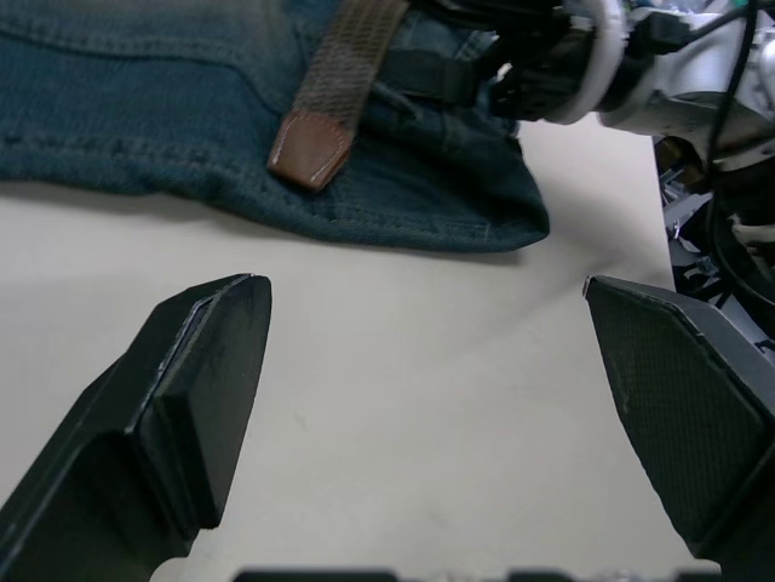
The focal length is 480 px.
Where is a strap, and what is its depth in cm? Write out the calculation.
Position in the image: (313, 144)
Opposite edges: (306, 74), (366, 98)
Size in the image = √((366 - 306)² + (98 - 74)²) = 65 px
True size ≈ 3.0 cm
Depth = focal length · true size / size in the image = 480 · 3.0 / 65 = 22.2 cm
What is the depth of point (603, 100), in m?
0.245
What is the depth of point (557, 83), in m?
0.231
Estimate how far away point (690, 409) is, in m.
0.067
